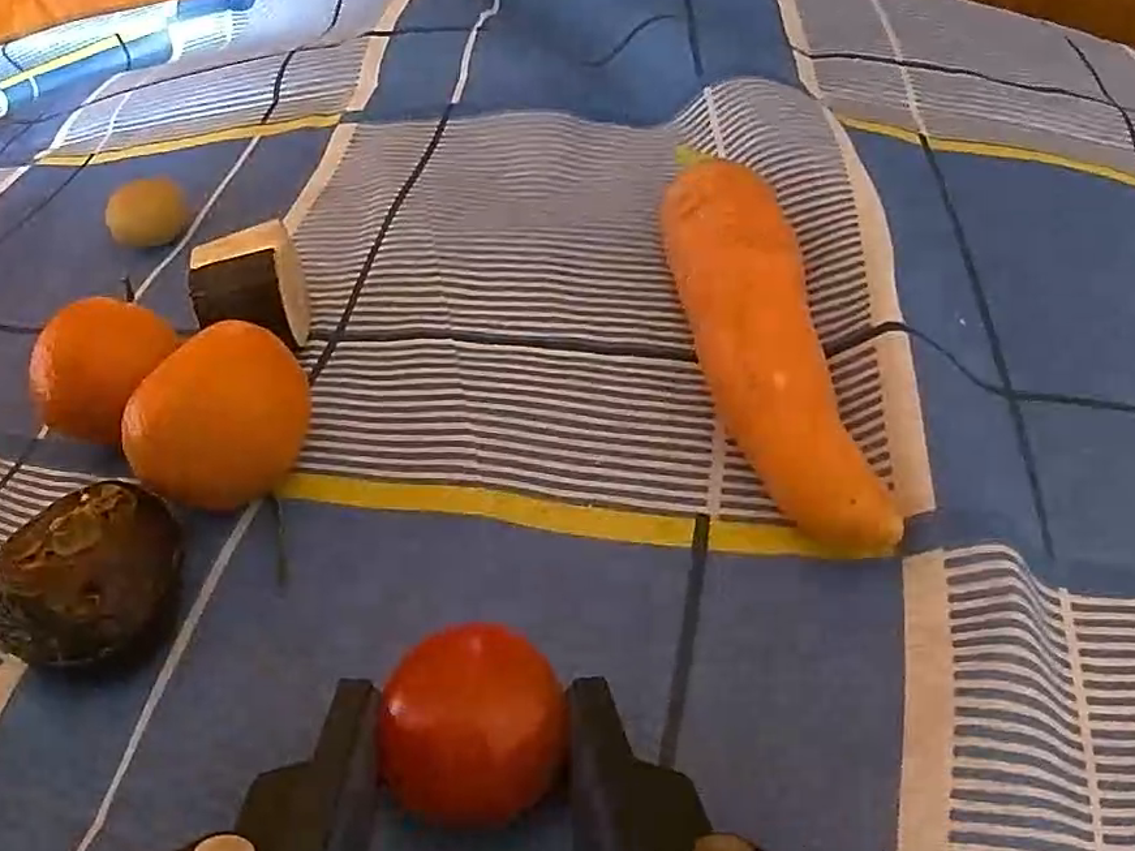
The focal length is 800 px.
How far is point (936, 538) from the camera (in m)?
0.12
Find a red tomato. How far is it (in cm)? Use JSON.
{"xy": [472, 723], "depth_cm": 10.8}
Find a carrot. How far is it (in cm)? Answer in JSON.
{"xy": [769, 349], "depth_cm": 14.6}
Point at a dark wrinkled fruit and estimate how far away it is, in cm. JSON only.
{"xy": [87, 577], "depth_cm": 13.9}
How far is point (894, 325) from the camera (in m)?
0.15
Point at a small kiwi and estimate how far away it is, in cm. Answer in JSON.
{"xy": [146, 213], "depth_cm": 24.1}
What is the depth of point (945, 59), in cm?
23.1
